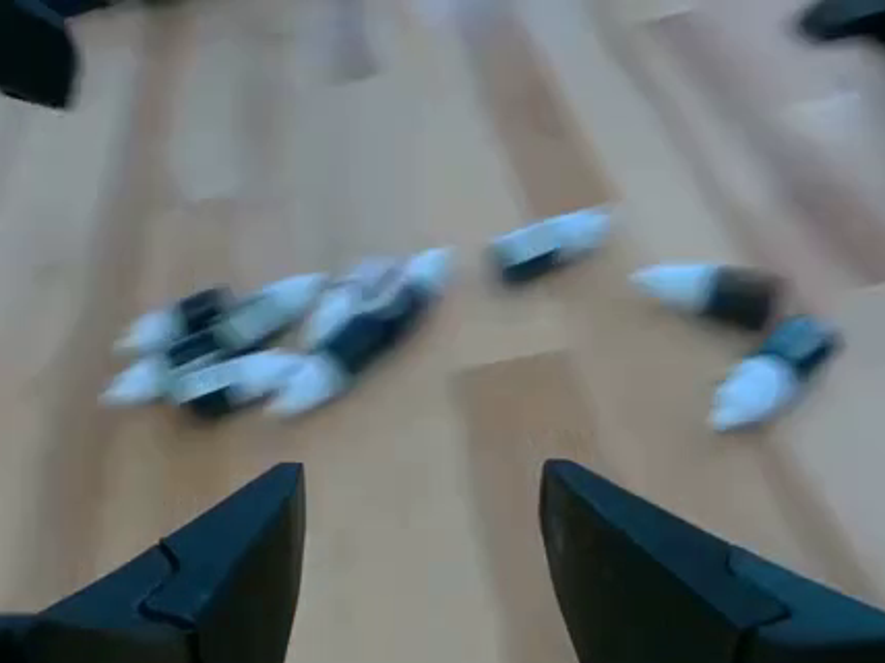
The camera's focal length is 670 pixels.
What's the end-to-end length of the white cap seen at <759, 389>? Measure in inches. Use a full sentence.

The estimated length of the white cap seen at <759, 389> is 1.2 inches.

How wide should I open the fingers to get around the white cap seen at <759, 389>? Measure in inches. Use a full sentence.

The white cap seen at <759, 389> measures 0.7 inches across.

